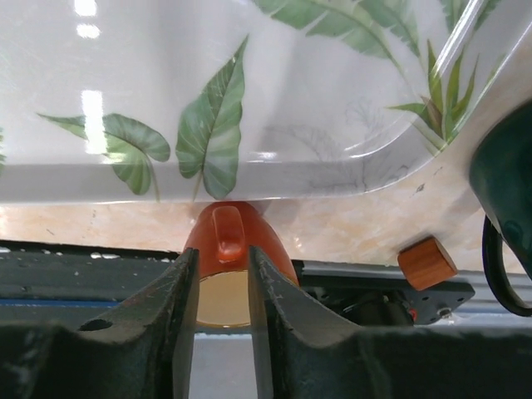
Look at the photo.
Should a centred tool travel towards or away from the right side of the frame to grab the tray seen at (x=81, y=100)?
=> away from
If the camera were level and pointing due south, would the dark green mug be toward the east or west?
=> west
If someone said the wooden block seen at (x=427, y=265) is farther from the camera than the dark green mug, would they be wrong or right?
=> right
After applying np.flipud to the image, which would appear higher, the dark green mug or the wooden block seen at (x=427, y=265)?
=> the wooden block
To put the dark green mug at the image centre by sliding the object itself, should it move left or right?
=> left
